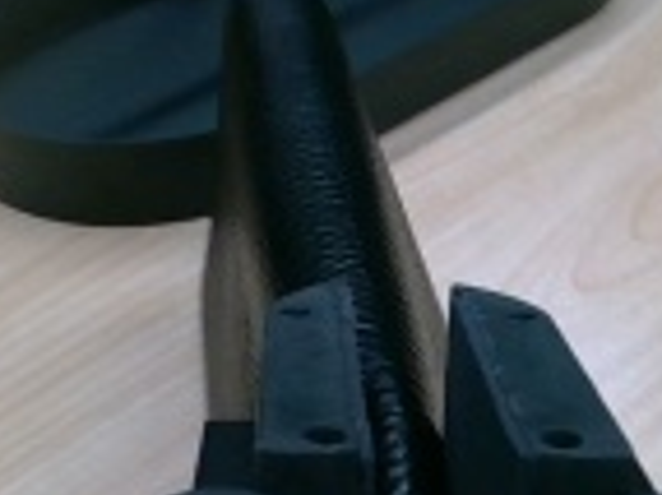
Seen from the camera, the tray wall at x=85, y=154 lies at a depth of 29.5 cm.
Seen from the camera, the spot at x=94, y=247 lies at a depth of 30.5 cm.
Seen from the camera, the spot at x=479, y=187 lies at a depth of 32.1 cm.
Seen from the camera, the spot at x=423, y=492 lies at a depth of 10.1 cm.
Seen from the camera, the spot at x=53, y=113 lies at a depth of 36.7 cm.
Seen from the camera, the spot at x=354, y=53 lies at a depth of 39.1 cm.
